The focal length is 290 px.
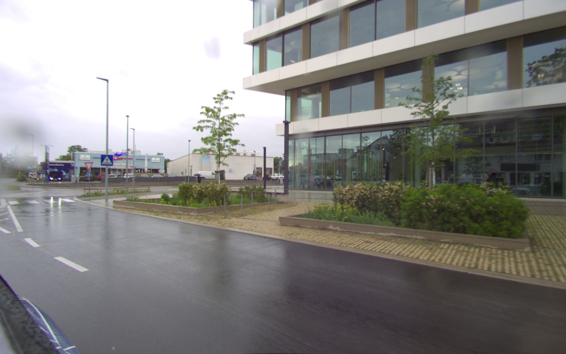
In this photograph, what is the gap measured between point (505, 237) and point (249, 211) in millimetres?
8745

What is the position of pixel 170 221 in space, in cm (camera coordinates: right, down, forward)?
(-404, 163, 1095)

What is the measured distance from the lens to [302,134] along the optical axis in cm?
2683

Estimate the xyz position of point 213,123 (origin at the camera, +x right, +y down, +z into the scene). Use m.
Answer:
(-3.49, -2.76, 15.86)

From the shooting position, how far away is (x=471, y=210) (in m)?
6.64

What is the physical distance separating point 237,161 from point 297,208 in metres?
65.7

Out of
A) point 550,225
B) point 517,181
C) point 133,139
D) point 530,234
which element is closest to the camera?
point 530,234

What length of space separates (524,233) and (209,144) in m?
13.9

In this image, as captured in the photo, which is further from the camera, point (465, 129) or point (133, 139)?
point (133, 139)

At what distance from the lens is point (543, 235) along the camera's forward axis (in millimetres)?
6808

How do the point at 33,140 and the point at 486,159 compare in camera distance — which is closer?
the point at 486,159

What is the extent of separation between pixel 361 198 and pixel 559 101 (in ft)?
45.5

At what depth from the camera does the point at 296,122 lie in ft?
86.9

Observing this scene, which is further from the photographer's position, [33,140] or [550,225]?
[33,140]

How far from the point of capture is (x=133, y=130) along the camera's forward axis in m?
40.9

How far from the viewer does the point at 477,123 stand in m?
18.6

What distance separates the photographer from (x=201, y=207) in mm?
12383

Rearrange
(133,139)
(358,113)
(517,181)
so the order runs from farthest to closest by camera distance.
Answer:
1. (133,139)
2. (358,113)
3. (517,181)

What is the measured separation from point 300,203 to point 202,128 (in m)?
7.35

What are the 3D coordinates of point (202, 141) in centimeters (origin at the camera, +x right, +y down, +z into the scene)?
(-429, -188, 1663)

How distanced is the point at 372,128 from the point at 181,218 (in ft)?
55.1

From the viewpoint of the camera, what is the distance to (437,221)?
6.95m

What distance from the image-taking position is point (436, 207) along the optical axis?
681cm
